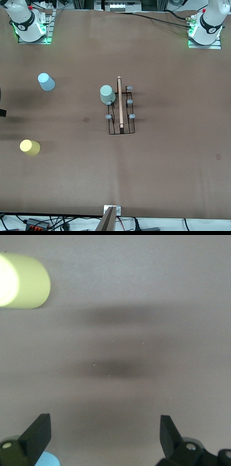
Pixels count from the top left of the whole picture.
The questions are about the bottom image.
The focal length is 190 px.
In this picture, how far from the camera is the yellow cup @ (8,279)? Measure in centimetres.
about 20.1 cm
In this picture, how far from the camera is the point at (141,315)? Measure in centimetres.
about 29.8 cm
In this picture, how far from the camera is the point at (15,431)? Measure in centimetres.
about 36.2 cm
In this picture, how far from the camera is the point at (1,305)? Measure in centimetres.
about 21.4 cm
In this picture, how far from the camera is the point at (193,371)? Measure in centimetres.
about 33.0 cm
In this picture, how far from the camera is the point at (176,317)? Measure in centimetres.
about 29.9 cm
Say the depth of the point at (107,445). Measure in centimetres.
about 37.7 cm
